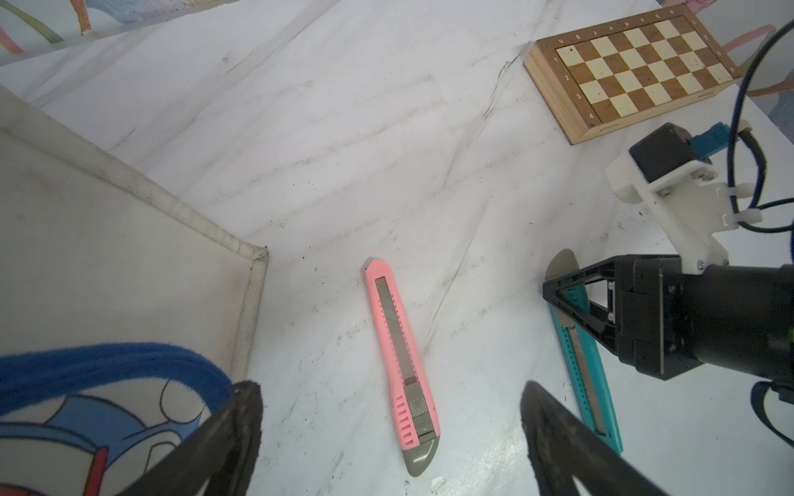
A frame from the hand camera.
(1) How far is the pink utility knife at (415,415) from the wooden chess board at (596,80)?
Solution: About 38.0 cm.
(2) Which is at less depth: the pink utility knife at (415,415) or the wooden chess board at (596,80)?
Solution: The nearer one is the pink utility knife.
